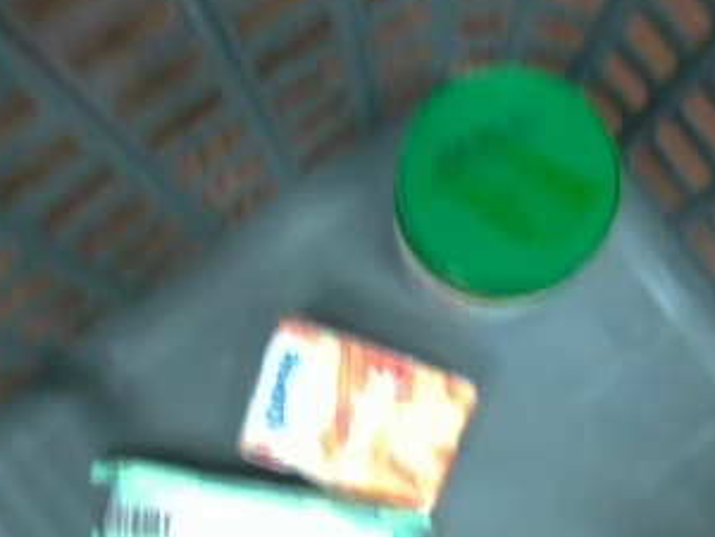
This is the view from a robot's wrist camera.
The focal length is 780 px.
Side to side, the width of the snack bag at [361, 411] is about 0.07 m.
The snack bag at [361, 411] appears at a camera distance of 0.27 m.
